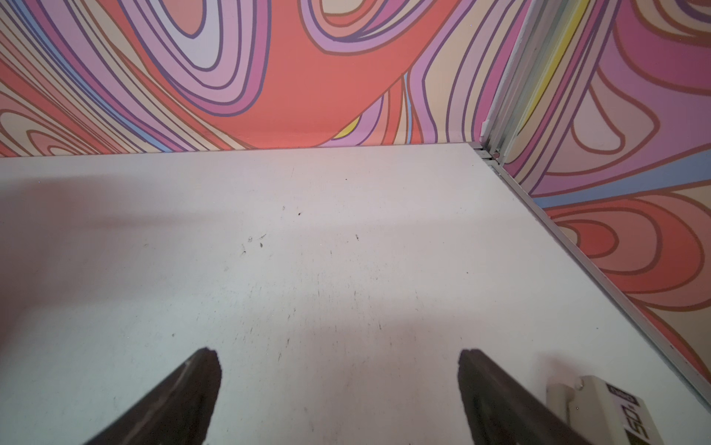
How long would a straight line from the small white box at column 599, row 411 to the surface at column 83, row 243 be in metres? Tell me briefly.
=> About 0.417 m.
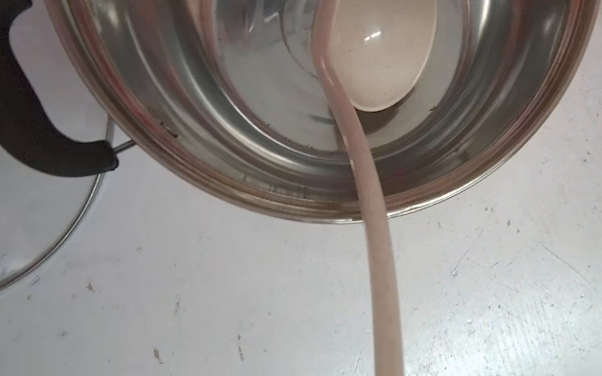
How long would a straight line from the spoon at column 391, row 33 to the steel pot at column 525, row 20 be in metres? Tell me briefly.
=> About 0.087 m.
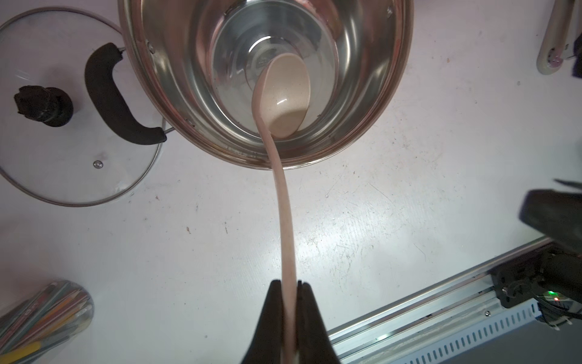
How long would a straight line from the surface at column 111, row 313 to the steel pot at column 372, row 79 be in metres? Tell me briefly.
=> About 0.486 m.
